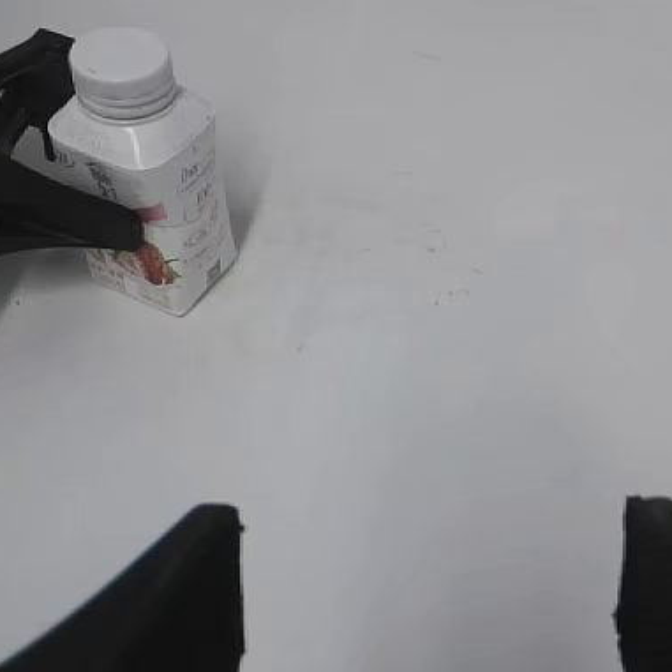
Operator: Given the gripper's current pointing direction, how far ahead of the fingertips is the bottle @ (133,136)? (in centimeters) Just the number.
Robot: 28.9
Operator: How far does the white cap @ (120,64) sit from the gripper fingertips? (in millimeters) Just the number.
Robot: 317
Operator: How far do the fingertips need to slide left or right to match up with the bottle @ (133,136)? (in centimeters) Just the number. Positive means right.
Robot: -12.5
